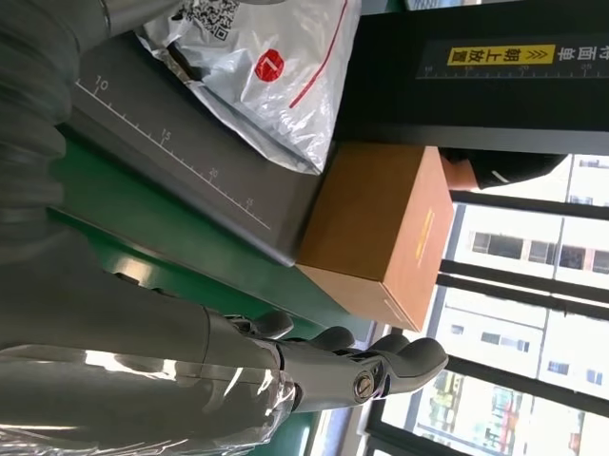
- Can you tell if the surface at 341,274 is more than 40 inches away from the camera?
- Nope.
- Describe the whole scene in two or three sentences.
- A grey robotic hand and arm, partly wrapped in clear plastic, reach in from the left over a green surface. Beside them are a dark platform marked with a ruler scale, a white plastic mailer bag and a brown cardboard box. Large windows on the right look out on buildings, and part of a person's arm shows behind the box.
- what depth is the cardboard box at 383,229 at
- 17.9 inches.
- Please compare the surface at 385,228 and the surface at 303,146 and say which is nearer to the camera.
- The surface at 303,146.
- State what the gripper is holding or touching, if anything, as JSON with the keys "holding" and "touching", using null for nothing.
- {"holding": null, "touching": null}
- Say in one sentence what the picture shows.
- The picture shows a robotic hand near a cardboard box and a white plastic mailer bag at what looks like a parcel-handling station by large windows.
